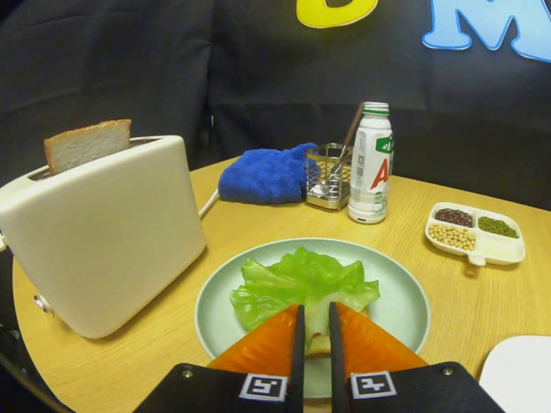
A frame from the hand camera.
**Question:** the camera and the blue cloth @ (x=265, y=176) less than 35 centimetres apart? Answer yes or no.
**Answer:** No.

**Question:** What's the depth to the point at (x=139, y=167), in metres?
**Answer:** About 0.216 metres.

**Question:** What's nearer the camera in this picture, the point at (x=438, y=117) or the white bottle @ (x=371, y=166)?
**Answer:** The white bottle @ (x=371, y=166).

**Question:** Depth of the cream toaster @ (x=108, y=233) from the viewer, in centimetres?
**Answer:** About 19.2 centimetres.

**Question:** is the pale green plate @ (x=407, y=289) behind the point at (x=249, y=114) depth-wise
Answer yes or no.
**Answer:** No.

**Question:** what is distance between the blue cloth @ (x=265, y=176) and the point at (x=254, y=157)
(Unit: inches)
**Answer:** About 3.8 inches.

